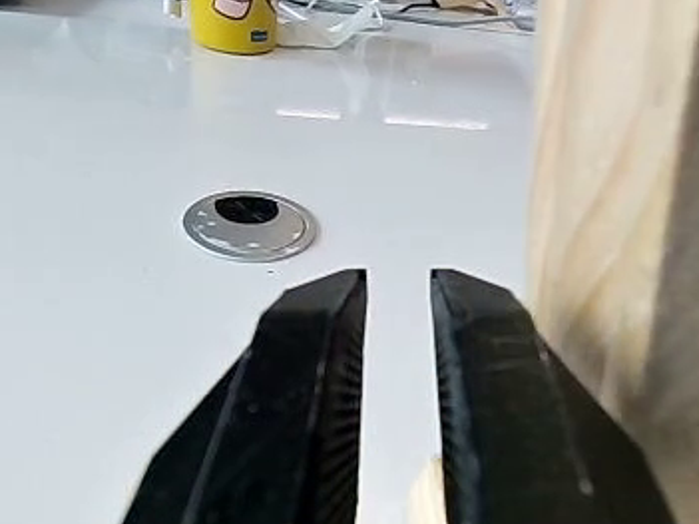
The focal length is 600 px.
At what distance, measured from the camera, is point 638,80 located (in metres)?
0.063

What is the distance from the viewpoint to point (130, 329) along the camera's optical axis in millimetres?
214

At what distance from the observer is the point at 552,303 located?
0.277 ft

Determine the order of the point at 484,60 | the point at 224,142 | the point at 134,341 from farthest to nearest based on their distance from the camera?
the point at 484,60 → the point at 224,142 → the point at 134,341

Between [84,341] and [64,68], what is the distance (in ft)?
0.877

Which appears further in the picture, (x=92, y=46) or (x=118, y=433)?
(x=92, y=46)

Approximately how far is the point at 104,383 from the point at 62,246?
8.0cm

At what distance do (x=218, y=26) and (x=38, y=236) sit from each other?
28.5 centimetres

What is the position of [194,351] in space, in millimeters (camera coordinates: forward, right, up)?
(209, -52, -30)

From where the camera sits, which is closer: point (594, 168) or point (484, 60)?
point (594, 168)

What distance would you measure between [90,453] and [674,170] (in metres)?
0.164

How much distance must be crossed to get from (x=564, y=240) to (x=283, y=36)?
0.489 meters

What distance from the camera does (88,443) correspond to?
0.574 ft

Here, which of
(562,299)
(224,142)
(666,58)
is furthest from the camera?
(224,142)

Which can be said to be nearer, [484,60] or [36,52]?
[36,52]

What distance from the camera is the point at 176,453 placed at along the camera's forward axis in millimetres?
65

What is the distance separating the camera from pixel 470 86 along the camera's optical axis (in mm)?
497

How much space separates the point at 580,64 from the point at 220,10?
0.452 metres

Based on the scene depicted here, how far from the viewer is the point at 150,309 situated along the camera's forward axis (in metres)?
0.224

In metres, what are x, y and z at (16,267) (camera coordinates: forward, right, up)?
(0.234, -0.123, -0.002)

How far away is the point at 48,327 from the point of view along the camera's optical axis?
210 millimetres

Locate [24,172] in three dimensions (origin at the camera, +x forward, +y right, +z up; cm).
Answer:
(29.0, -15.0, 4.2)

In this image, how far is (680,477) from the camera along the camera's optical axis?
0.239 ft
